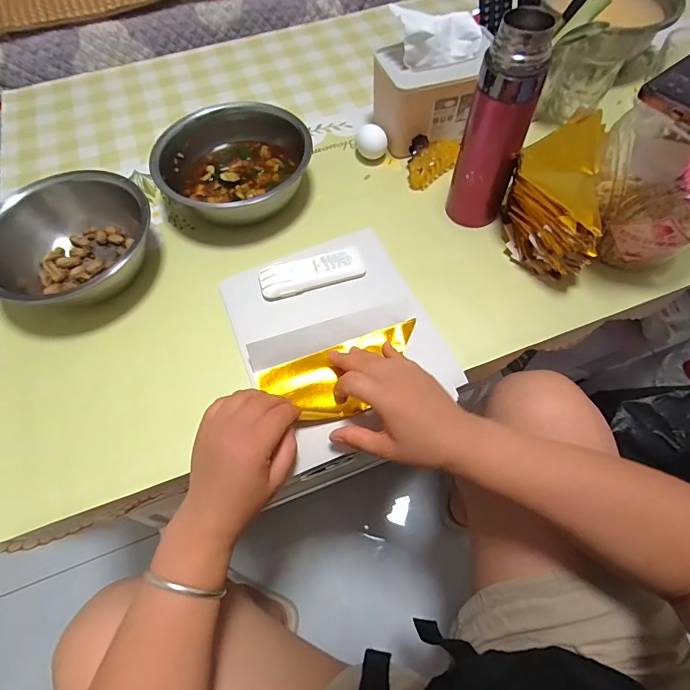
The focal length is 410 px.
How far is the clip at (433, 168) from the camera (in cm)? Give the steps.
Opposite edges: (408, 180), (459, 142)
Physical span ~ 9.0 cm
Span in the image = sqrt((459 - 408)**2 + (180 - 142)**2) = 64 px
Depth = focal length * physical span / span in the image = 410 * 9.0 / 64 = 57.7 cm
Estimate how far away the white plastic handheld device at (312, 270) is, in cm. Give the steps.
Opposite edges: (259, 286), (363, 261)
Physical span ~ 12.7 cm
Span in the image = sqrt((363 - 259)**2 + (286 - 261)**2) = 107 px
Depth = focal length * physical span / span in the image = 410 * 12.7 / 107 = 48.7 cm
